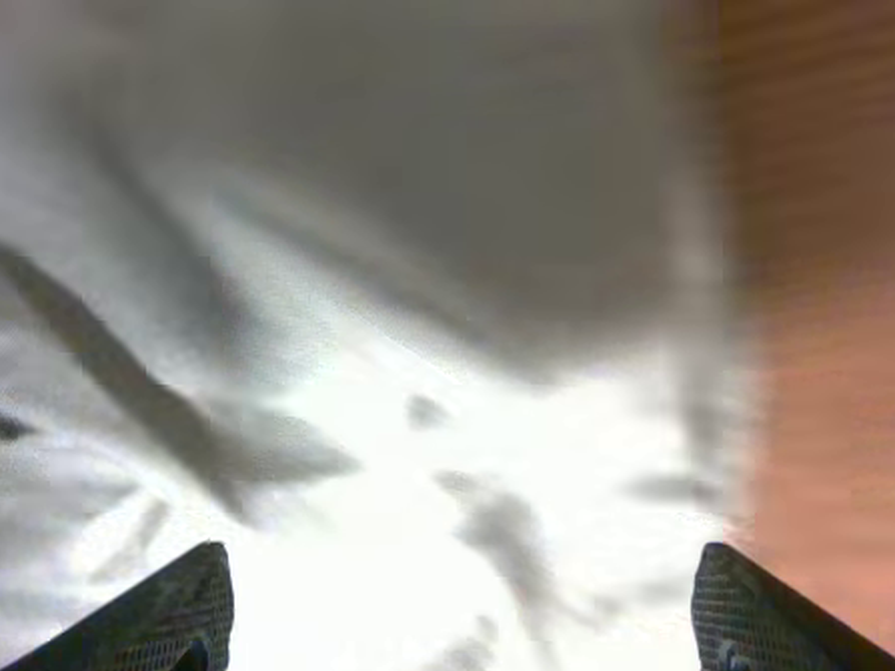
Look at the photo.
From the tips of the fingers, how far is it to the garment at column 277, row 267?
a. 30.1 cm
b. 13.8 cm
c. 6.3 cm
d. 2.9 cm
c
